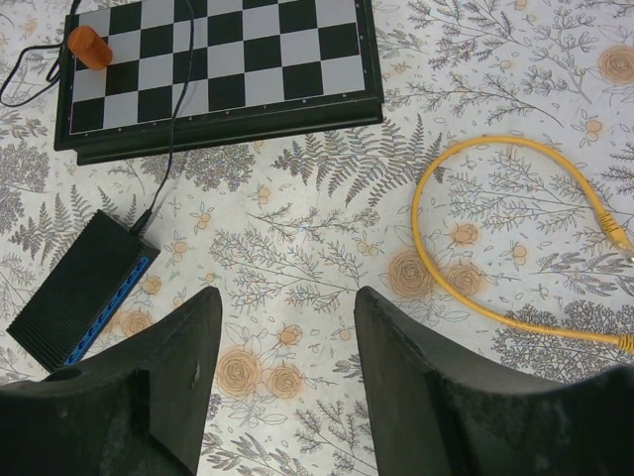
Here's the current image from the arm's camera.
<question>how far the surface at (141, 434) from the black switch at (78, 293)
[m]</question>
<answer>roughly 0.354 m</answer>
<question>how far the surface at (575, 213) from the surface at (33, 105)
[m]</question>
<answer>roughly 0.558 m</answer>
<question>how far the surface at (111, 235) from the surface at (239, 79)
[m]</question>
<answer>roughly 0.186 m</answer>
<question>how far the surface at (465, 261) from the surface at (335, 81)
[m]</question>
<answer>roughly 0.192 m</answer>
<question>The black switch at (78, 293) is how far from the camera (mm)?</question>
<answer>roughly 371 mm</answer>
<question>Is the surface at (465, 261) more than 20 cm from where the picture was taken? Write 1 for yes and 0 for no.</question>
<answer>1</answer>
